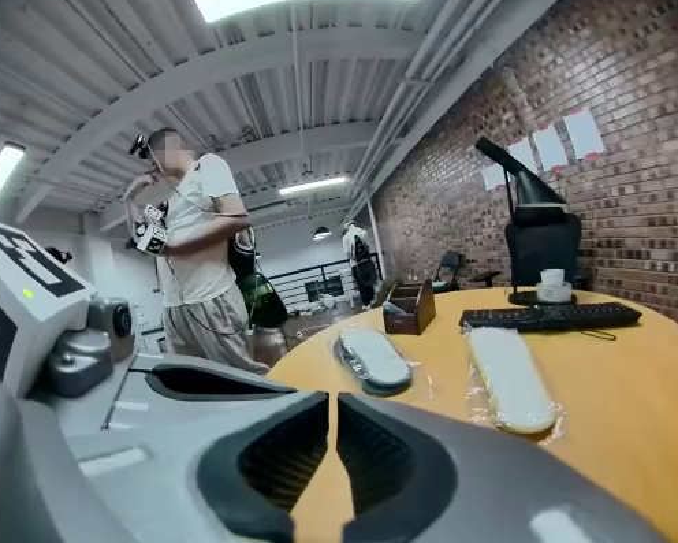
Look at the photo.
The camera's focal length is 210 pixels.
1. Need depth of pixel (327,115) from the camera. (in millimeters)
2533 millimeters.
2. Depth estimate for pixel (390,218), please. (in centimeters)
412.4 centimeters.
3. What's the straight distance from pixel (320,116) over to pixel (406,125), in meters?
1.229 meters.
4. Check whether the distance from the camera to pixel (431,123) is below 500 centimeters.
Yes.
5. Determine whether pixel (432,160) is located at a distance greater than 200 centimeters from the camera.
Yes.
